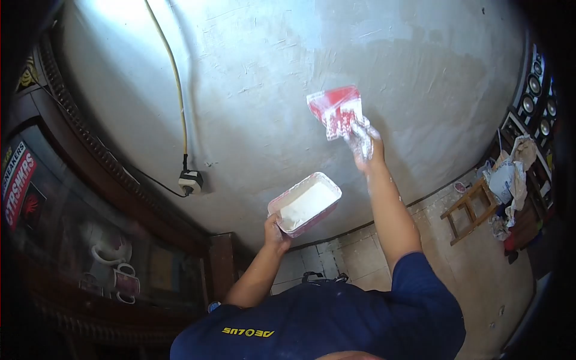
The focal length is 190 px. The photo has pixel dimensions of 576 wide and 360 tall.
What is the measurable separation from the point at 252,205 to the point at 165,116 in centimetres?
51.0

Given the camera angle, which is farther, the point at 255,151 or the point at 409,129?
the point at 409,129

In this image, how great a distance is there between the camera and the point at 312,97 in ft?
1.275

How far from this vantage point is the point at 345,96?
0.387 meters

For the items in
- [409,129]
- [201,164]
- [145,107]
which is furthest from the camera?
[409,129]

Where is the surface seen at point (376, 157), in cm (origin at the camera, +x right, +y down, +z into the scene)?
(19.1, -3.7, 35.4)

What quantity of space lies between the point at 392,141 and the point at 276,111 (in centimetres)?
50.8

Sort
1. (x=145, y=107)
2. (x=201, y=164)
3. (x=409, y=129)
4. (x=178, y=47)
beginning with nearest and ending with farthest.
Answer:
(x=178, y=47)
(x=145, y=107)
(x=201, y=164)
(x=409, y=129)

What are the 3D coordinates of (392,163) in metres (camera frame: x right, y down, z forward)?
(0.506, -0.057, 0.768)

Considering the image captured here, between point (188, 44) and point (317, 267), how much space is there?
1551 millimetres

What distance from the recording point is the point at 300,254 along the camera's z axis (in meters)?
1.436

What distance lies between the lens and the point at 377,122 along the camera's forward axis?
57.3 cm

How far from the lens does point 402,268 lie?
0.918ft

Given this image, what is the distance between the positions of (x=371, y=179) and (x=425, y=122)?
1.978 ft

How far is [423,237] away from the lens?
1.349 meters

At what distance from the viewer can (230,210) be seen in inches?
30.93

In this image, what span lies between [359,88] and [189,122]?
479 mm

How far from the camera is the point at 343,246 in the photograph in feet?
4.712

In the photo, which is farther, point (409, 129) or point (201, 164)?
point (409, 129)

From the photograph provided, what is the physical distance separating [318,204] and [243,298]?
0.331 meters

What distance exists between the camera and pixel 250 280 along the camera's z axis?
0.387 m

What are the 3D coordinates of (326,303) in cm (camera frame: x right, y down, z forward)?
(10.8, 33.4, 38.9)
